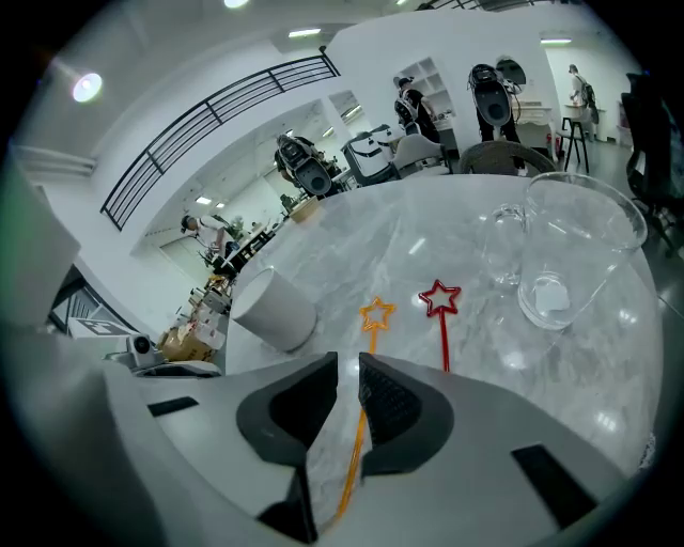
Query: What's the spatial distance between the surface at (476, 176) and the surface at (382, 326)? No need to be exact. Spell it out.
Result: thirty-nine centimetres
Query: Locate a red star stick with one point.
Result: (439, 302)
Query: Quick one: depth of the surface at (385, 133)? No need to be exact. Spell it out.
Result: two hundred eighty-four centimetres
